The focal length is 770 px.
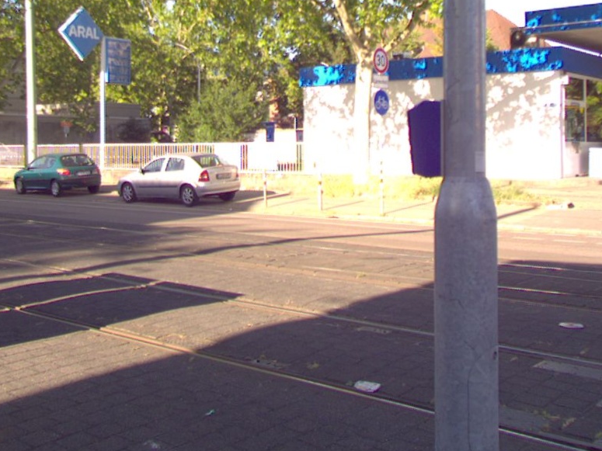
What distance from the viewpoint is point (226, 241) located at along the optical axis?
450 inches

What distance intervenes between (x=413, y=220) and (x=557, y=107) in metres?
8.54

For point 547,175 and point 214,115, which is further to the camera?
point 214,115

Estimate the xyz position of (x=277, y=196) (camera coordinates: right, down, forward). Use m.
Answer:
(-0.71, -0.86, 23.16)

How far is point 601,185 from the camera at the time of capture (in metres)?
22.2

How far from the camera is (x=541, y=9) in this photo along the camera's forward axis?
22.7m

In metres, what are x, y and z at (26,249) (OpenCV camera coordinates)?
(-3.76, 0.32, 10.54)

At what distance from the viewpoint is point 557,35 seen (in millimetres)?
23725

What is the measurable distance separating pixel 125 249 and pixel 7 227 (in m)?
4.36

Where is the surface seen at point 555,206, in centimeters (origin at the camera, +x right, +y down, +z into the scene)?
(572, -46, 1789)

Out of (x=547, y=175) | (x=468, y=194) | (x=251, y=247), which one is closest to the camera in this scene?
(x=251, y=247)

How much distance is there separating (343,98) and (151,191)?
8.72 meters

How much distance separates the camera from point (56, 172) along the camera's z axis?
2532cm

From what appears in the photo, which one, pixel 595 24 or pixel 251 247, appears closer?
pixel 251 247

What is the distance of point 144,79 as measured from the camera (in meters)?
59.0

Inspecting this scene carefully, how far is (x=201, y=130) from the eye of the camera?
3357cm

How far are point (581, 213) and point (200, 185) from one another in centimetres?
955

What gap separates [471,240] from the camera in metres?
12.8

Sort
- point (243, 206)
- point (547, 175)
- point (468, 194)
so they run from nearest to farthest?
point (468, 194), point (243, 206), point (547, 175)

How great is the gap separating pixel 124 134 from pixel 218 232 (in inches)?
1689

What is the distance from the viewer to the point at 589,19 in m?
22.0

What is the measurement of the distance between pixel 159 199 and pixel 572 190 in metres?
11.4

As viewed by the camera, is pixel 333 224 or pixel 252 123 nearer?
pixel 333 224
